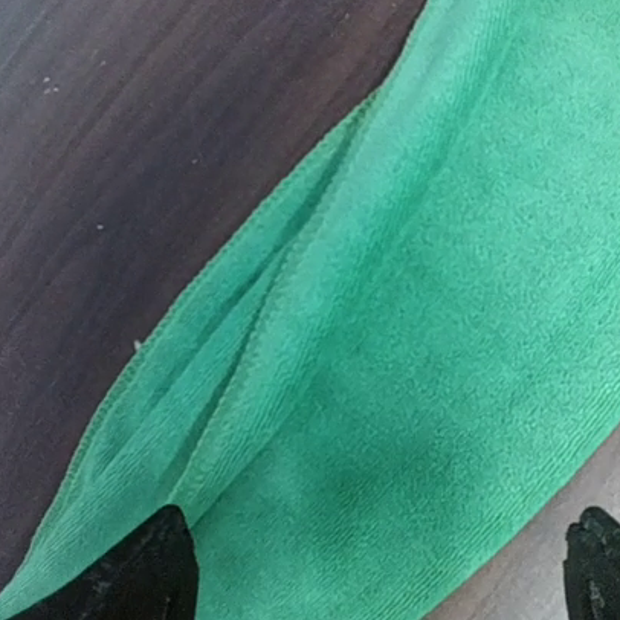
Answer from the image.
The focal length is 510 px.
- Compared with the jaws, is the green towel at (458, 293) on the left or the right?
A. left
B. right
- B. right
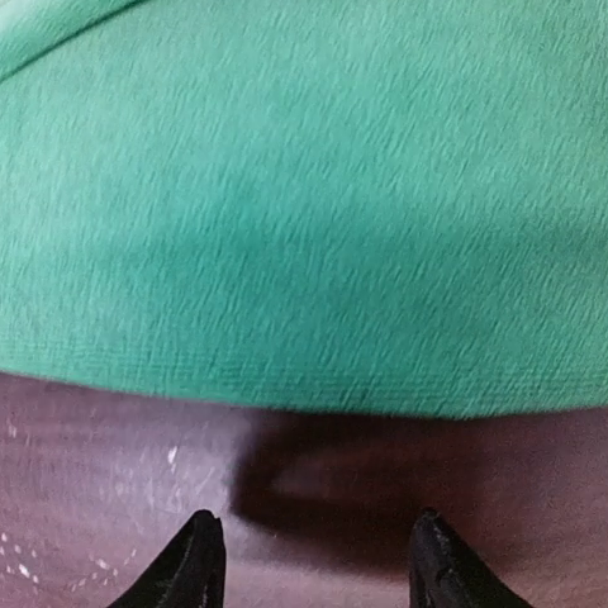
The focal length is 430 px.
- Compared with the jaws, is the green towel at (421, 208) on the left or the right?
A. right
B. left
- A. right
